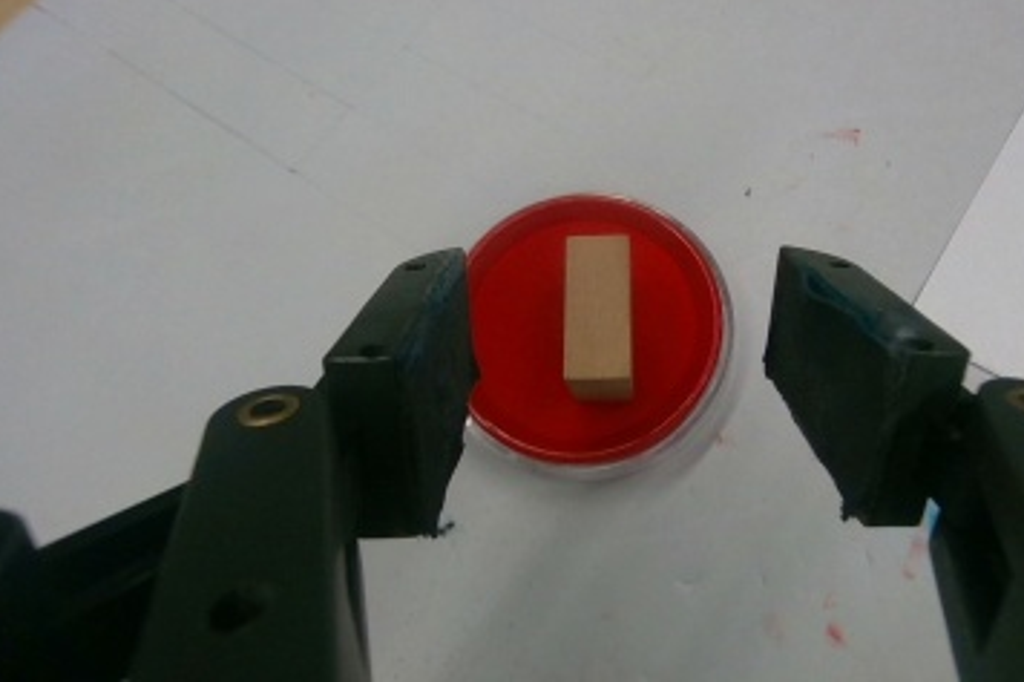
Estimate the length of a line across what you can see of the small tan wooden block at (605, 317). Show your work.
Physical size: about 1.5 cm
Edge pixels: (565, 317), (631, 317)
Size in pixels = 631 - 565 = 66 px
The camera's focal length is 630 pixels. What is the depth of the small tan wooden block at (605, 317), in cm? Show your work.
Depth = focal length * physical size / size in pixels = 630 * 1.5 / 66 = 14.3 cm
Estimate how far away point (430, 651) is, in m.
0.157
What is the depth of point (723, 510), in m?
0.160
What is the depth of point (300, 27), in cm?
22.8
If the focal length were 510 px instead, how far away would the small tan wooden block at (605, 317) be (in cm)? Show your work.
Depth = focal length * physical size / size in pixels = 510 * 1.5 / 66 = 11.6 cm
